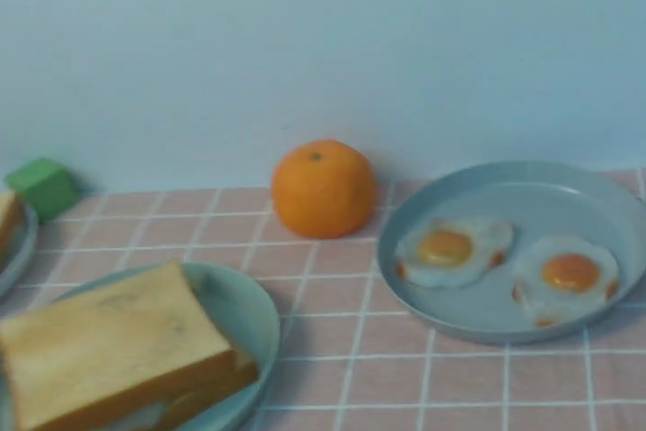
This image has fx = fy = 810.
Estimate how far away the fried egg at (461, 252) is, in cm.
56.4
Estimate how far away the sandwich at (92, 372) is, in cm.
44.0
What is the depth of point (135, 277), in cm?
52.8
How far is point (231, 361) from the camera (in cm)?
46.1
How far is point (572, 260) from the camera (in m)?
0.533
